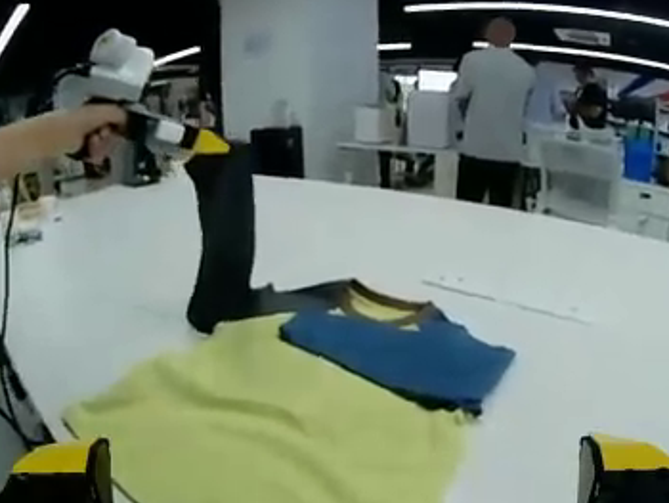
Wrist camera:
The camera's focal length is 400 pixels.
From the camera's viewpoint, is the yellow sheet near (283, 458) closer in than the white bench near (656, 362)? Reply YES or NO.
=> YES
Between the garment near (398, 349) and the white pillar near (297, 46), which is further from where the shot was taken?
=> white pillar
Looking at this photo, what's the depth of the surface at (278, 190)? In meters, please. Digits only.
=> 1.40
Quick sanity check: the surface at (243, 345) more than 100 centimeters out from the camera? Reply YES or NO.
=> NO
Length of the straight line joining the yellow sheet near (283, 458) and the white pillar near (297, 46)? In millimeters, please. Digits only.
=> 3134
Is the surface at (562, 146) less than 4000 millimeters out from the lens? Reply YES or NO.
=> YES
